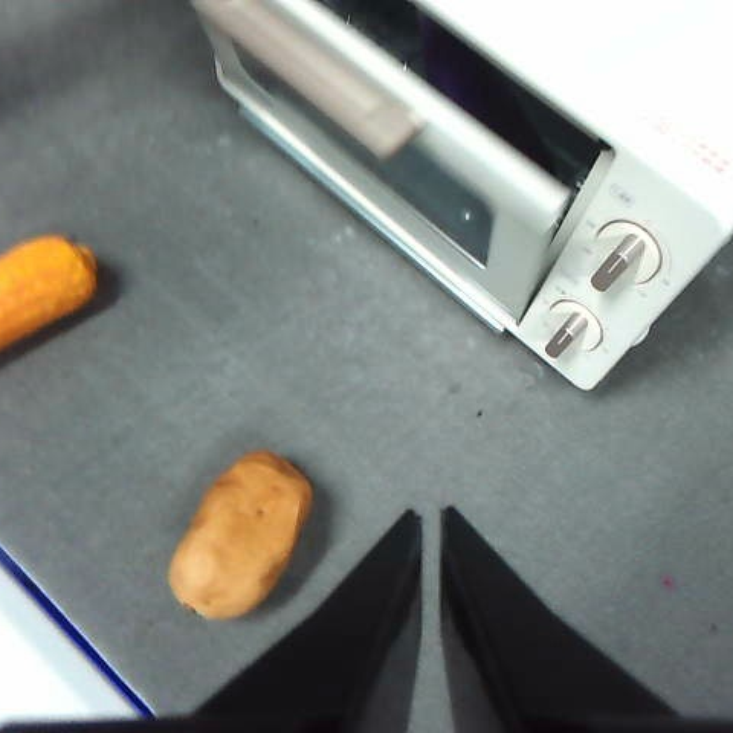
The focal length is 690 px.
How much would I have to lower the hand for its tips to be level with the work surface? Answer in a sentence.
The drop is 11.6 inches.
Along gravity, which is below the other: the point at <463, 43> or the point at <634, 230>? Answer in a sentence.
The point at <634, 230> is lower.
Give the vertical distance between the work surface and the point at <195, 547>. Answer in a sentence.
It's 2.1 inches up.
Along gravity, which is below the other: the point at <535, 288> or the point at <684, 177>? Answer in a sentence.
It's the point at <535, 288>.
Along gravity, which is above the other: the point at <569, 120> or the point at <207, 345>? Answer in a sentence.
The point at <569, 120> is higher.
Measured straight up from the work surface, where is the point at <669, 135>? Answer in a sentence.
Its height is 8.1 inches.
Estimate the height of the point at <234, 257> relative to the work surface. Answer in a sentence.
Its height is 0.0 inches.
